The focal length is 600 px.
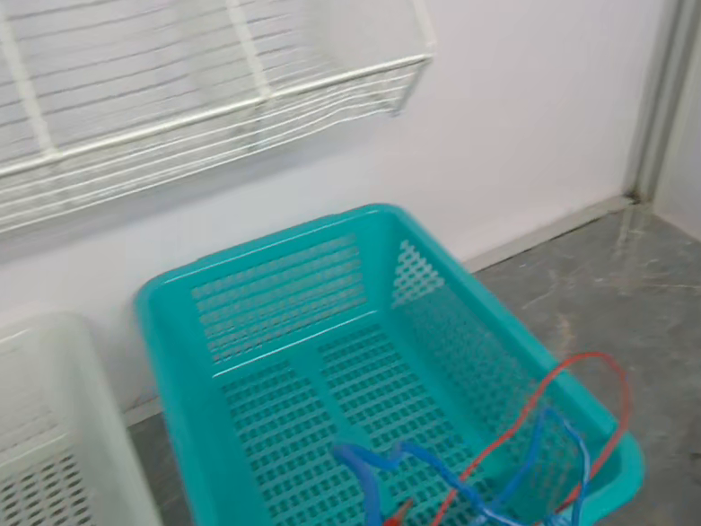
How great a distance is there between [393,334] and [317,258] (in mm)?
105

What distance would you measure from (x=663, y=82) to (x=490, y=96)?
25.0 cm

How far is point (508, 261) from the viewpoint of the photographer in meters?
0.696

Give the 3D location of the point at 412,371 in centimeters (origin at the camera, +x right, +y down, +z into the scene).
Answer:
(6.0, 9.7, 57.2)

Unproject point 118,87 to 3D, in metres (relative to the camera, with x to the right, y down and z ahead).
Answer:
(-0.171, -0.120, 0.456)

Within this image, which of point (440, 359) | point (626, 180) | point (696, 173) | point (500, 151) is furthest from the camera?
point (626, 180)

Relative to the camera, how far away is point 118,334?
55.9cm

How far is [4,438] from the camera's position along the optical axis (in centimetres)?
51.8

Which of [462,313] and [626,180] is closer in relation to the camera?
[462,313]

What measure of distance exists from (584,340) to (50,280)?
1.606 ft

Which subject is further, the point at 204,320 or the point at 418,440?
the point at 204,320

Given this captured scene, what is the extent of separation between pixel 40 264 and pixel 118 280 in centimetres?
6.3

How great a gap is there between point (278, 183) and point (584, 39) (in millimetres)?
368

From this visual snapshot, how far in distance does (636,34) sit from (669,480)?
467 mm

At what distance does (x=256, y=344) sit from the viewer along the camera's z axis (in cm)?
59.3

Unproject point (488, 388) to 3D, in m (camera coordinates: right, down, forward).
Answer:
(0.113, 0.096, 0.487)

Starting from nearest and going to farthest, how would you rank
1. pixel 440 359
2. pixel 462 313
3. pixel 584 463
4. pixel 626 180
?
pixel 584 463 < pixel 462 313 < pixel 440 359 < pixel 626 180

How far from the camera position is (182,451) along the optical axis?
39.6cm

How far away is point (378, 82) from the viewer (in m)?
0.368

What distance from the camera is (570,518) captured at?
1.117 ft

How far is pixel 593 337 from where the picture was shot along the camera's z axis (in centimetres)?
59.1

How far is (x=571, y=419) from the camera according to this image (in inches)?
16.00
